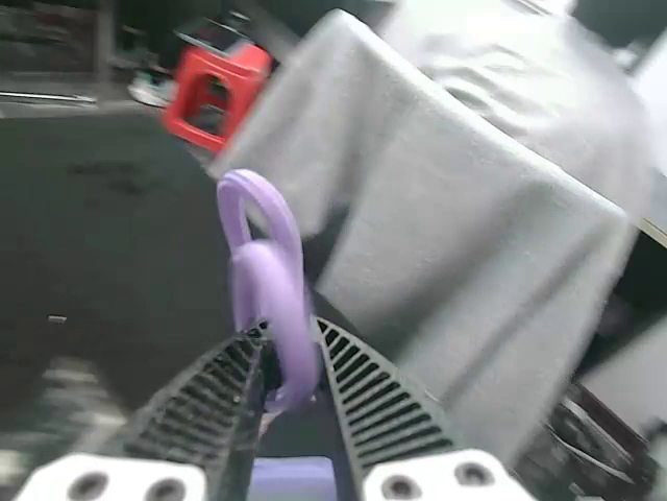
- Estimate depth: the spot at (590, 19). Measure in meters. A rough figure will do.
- 0.74 m.
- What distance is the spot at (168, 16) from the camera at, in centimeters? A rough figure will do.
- 146 cm.
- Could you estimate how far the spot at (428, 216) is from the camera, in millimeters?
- 589 mm.
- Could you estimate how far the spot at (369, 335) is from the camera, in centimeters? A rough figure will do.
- 71 cm.
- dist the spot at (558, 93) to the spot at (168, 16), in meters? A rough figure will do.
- 1.22 m.
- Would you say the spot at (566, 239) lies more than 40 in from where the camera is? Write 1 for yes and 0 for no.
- 0
